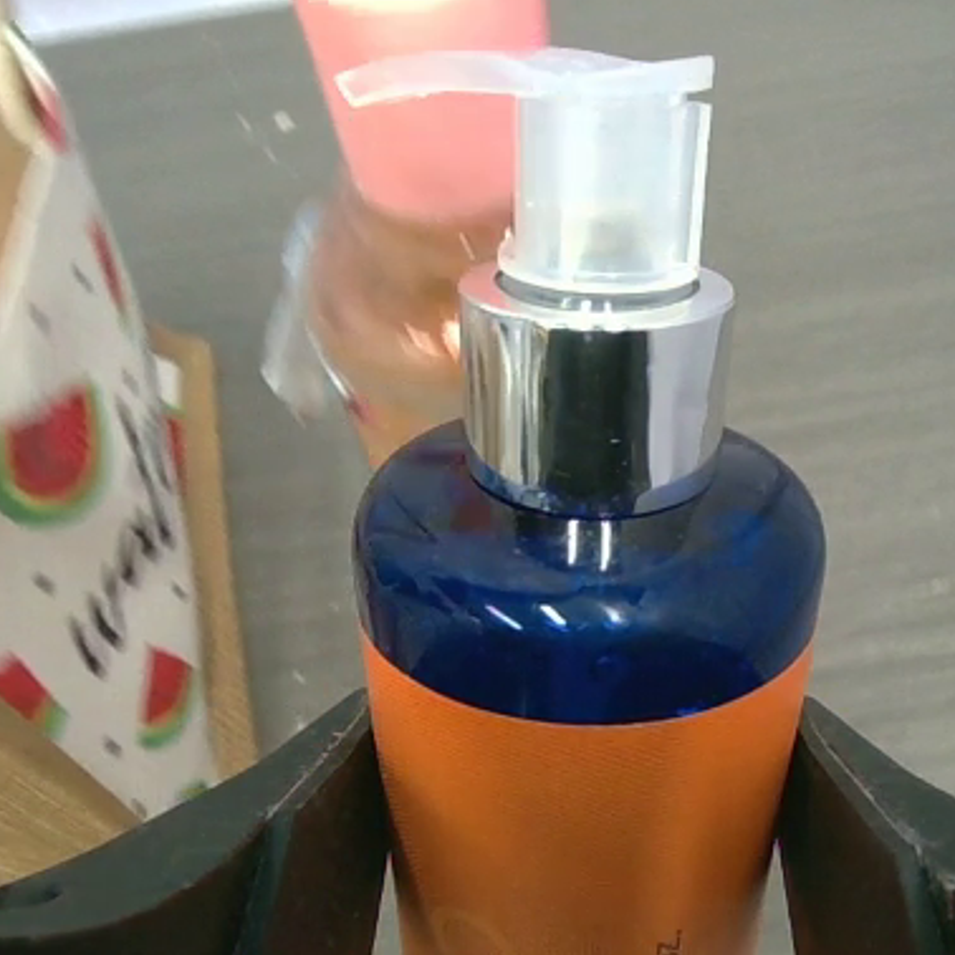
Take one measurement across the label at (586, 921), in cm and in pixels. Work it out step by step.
Physical size ≈ 4.8 cm
Edges: (400, 916), (756, 927)
Apparent size = sqrt((756 - 400)^2 + (927 - 916)^2) = 356 px
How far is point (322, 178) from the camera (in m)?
0.421
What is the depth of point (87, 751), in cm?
20.7
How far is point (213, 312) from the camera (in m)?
0.382
